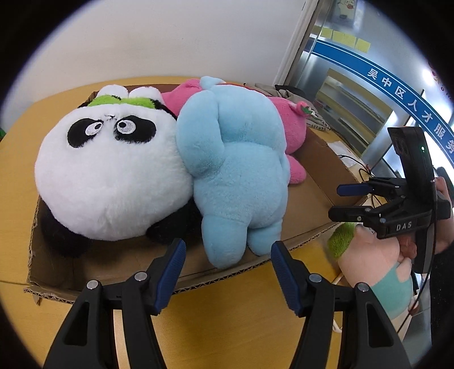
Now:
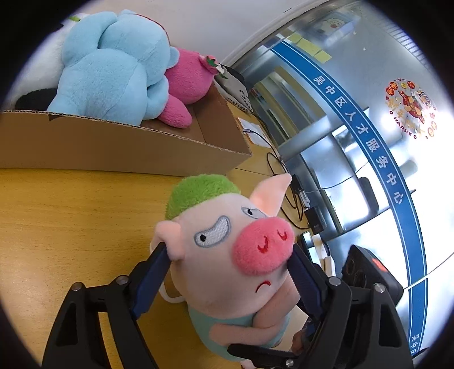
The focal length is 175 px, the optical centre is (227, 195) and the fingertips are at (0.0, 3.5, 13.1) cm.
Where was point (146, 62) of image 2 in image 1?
[278, 146]
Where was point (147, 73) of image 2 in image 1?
[279, 156]
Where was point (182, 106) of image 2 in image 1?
[295, 161]
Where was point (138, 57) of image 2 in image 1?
[272, 146]
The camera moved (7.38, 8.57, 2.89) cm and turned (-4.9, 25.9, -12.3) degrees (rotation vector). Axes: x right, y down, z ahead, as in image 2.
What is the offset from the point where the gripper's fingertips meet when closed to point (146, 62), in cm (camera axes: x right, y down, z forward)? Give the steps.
Same point in image 1: (278, 146)
Lens distortion: too large to triangulate
Estimated depth ≈ 12.7 cm
Right of the camera ≈ -8.4 cm
Down from the camera ≈ -13.9 cm
From the fingertips = (right, down, depth) - fingertips = (-8.4, -13.9, 12.7) - (0.0, 3.5, 13.1) = (-8.4, -17.4, -0.4) cm
Between the fingers? no
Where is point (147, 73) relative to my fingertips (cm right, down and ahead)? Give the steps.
Same point in image 1: (279, 156)
Lens distortion: too large to triangulate
Estimated depth ≈ 14.2 cm
Right of the camera ≈ -8.8 cm
Down from the camera ≈ -13.4 cm
From the fingertips = (right, down, depth) - fingertips = (-8.8, -13.4, 14.2) - (0.0, 3.5, 13.1) = (-8.8, -16.9, 1.1) cm
Between the fingers? no
